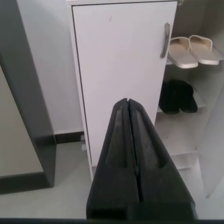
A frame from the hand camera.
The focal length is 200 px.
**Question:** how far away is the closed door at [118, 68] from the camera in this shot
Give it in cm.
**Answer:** ~52.3 cm

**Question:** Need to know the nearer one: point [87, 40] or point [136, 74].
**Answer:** Point [87, 40]

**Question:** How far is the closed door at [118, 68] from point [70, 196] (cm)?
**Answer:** ~57.2 cm

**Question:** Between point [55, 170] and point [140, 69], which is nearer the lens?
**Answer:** Point [140, 69]

